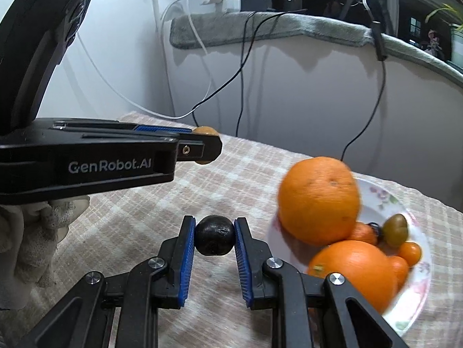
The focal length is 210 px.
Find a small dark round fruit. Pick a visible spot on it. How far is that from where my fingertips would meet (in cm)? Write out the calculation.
Where the fingertips would meet: at (214, 228), depth ≈ 12.9 cm
Small dark round fruit: at (214, 239), depth ≈ 10.9 cm
Forward = object depth - fingertip depth = 10.9 - 12.9 = -2.0 cm
Right of the fingertips ≈ 0.0 cm
Down from the fingertips ≈ 0.1 cm
Straight-line distance = √(forward² + right² + down²) = √((-2.0)² + 0.0² + 0.1²) = 2.0 cm
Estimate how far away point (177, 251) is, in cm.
8.6
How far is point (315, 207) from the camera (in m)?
0.128
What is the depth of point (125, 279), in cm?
6.9
